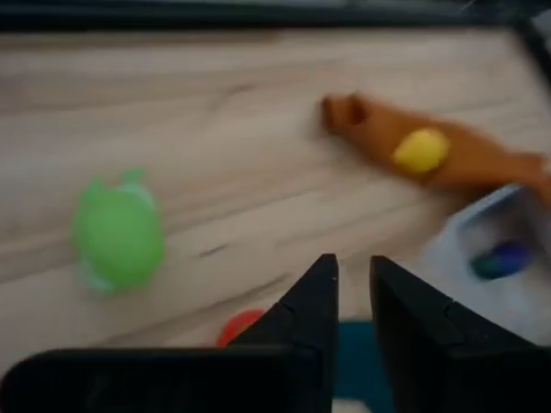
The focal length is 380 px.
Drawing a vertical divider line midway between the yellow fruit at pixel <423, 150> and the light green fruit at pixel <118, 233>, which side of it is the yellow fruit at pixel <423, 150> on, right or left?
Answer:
right
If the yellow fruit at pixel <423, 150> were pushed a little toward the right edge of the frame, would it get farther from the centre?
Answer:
yes
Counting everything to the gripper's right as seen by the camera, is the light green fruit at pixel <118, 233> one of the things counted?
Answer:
no
